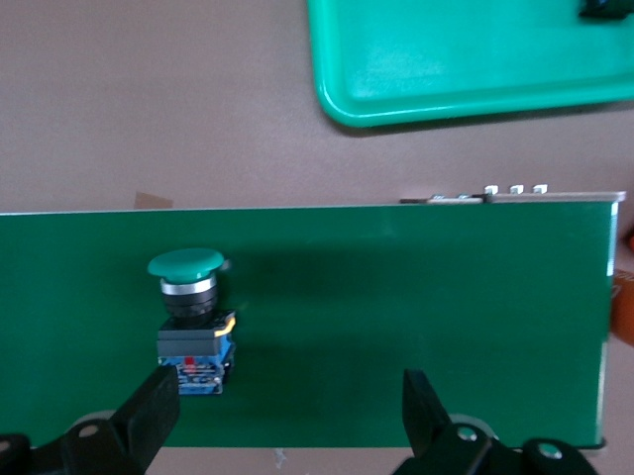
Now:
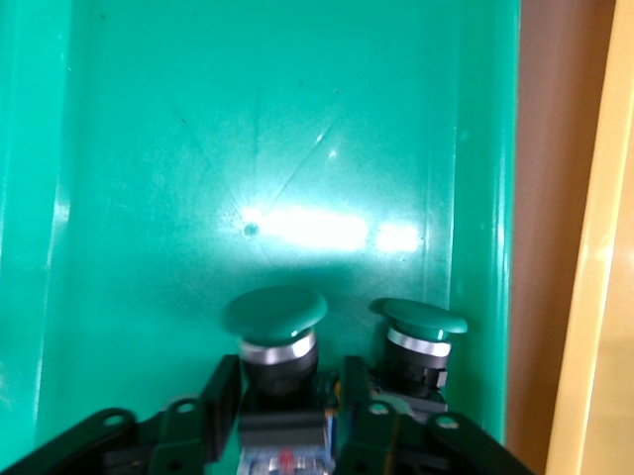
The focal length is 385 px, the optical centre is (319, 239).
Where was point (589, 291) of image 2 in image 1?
out of view
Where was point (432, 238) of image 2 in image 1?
out of view
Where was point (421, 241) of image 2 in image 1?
out of view
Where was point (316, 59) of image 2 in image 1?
out of view
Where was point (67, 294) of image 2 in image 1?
out of view
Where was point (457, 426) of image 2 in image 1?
on the gripper
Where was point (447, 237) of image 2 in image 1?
out of view
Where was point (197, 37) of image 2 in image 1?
out of view
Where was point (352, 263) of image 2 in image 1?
out of view
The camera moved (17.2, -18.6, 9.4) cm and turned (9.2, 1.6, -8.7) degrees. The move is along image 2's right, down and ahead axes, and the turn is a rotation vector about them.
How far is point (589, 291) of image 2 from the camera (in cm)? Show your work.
Same point in image 1: out of view, so can't triangulate
Estimated depth ≈ 16.8 cm
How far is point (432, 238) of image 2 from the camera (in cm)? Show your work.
Same point in image 1: out of view, so can't triangulate
Estimated depth ≈ 19.9 cm
